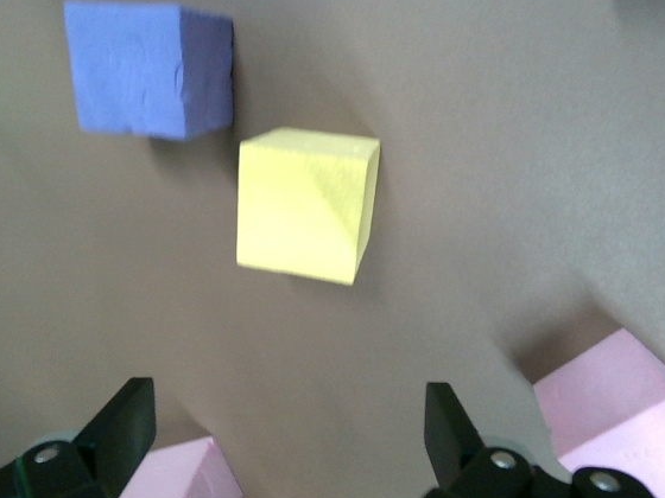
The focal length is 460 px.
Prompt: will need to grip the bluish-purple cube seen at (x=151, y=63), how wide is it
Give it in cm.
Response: Around 7.7cm, I'd say.

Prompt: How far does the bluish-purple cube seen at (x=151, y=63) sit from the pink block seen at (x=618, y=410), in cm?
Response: About 27.4cm, straight-line.

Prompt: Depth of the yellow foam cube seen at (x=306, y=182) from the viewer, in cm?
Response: 20.5cm, roughly.

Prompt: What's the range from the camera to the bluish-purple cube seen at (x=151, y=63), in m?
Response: Around 0.207m.

